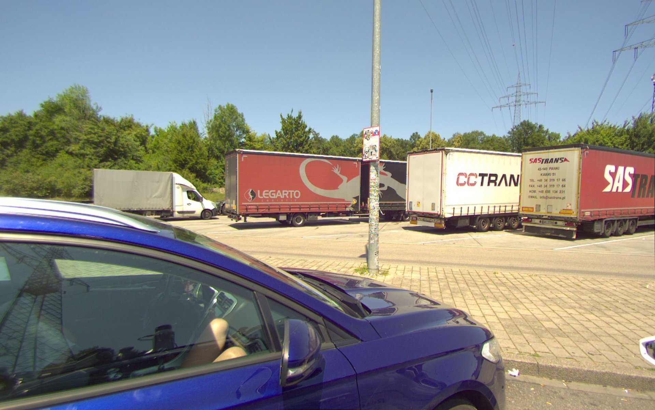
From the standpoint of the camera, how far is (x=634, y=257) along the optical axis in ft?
32.6

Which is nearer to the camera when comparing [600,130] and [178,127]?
[600,130]

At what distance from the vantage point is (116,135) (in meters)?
37.2

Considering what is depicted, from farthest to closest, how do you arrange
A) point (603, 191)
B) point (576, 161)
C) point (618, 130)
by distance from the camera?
1. point (618, 130)
2. point (603, 191)
3. point (576, 161)

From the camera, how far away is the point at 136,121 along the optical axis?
4531 cm

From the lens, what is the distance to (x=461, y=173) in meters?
16.4

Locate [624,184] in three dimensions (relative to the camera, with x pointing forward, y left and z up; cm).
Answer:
(1662, -1458, 109)

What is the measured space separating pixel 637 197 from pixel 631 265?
1253 cm

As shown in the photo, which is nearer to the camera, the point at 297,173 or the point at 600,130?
the point at 297,173

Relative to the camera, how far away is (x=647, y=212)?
64.6ft

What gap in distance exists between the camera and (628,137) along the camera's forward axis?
35874 mm

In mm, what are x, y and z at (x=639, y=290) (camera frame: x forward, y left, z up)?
(5416, -4984, -1286)

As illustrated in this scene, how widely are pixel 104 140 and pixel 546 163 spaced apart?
129ft

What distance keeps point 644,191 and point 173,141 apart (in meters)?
38.9

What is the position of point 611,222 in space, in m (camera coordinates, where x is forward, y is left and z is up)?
(16.17, -13.55, -0.69)

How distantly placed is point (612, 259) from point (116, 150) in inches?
1685

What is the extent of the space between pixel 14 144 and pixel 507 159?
4899 centimetres

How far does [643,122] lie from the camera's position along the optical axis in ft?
118

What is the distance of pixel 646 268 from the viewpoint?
26.4 ft

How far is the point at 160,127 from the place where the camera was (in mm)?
44470

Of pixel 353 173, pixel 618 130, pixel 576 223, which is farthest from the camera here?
pixel 618 130

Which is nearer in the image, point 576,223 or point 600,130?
point 576,223

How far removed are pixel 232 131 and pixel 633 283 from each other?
132 feet
